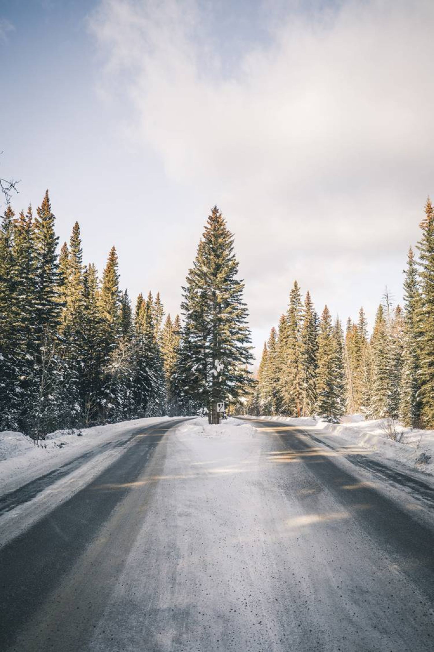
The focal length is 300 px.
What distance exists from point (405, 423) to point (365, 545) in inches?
1216

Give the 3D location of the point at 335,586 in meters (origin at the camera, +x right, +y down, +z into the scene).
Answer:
(1.25, 2.73, 3.17)

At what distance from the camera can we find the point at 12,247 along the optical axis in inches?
927

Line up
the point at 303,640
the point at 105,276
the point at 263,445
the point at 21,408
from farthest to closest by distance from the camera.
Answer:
the point at 105,276 → the point at 21,408 → the point at 263,445 → the point at 303,640

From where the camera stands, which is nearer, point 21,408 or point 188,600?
point 188,600

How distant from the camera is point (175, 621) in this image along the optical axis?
2.70 meters

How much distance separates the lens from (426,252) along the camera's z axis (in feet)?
82.7

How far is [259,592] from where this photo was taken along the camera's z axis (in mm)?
3105

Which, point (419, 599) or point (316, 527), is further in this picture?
point (316, 527)

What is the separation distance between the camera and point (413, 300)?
1102 inches

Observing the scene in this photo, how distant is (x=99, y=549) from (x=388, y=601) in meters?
3.33

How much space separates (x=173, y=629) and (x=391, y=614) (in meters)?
1.96

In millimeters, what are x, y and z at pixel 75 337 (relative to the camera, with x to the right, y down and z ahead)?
(-13144, 1101, 28047)

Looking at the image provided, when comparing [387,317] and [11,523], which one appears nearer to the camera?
[11,523]

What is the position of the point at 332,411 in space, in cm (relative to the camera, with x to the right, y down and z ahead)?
(1405, 1044, 3678)

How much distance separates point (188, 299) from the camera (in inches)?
975

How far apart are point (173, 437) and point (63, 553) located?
1012cm

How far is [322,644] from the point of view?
2430 mm

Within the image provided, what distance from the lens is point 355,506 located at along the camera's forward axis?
5152mm

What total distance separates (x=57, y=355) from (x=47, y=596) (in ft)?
75.7

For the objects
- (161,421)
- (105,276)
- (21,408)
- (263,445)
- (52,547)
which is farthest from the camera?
(105,276)

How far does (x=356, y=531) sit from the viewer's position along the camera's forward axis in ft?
14.1

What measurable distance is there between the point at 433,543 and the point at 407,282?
3962 centimetres
